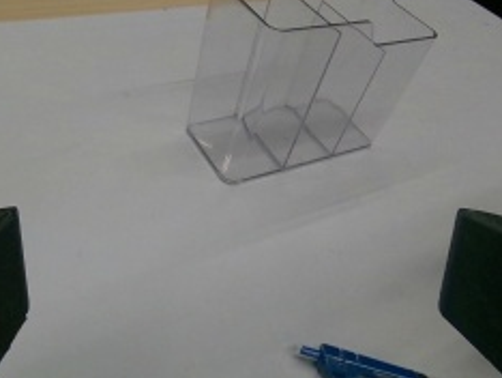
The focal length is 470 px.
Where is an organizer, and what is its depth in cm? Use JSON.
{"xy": [316, 46], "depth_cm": 22.7}
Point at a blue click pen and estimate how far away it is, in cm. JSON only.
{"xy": [346, 368], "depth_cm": 21.3}
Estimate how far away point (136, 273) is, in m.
0.236
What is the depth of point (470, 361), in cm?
23.5
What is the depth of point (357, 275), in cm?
25.8
